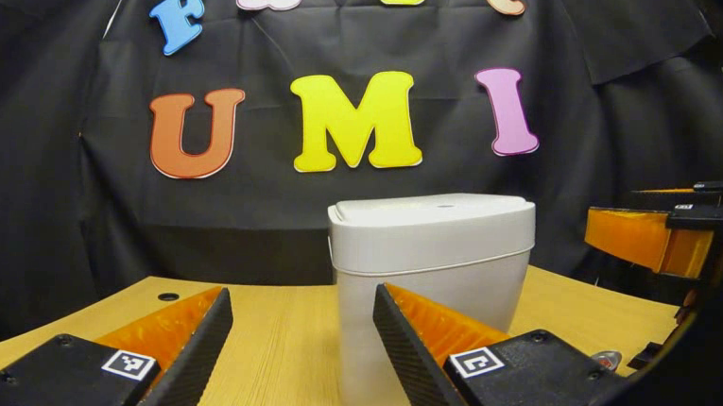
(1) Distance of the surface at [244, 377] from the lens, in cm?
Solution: It's 34.9 centimeters away.
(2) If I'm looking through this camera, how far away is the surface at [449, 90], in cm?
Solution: Approximately 75.5 centimeters.
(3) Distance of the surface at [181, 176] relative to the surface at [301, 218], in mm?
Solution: My estimate is 358 millimeters.
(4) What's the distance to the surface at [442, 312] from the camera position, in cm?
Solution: Estimated at 12.9 centimeters.
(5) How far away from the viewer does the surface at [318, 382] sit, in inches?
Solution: 14.0 inches from the camera.
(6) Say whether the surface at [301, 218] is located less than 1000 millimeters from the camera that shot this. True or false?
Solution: True.
